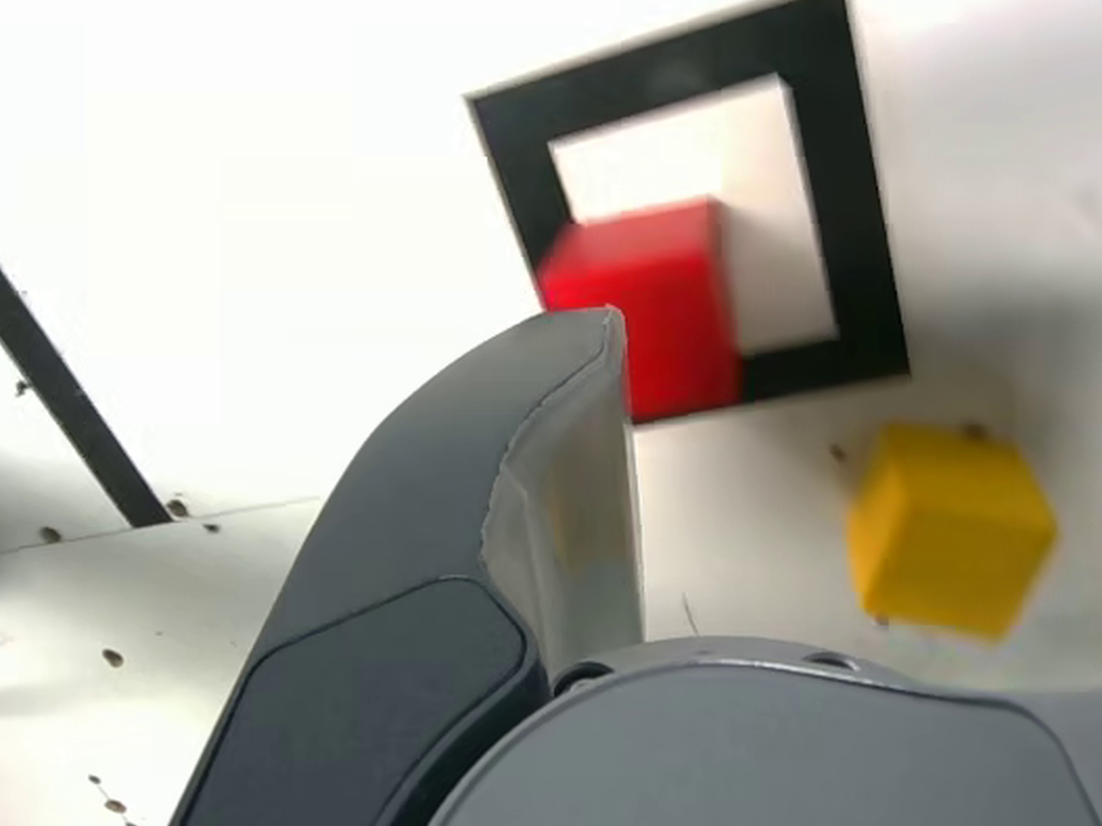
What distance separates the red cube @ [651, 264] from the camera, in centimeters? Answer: 18.3cm
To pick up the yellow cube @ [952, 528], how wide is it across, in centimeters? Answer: 5.6cm
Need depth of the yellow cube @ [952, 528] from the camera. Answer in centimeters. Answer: 20.4cm
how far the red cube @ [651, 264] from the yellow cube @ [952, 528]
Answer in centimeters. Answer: 10.1cm
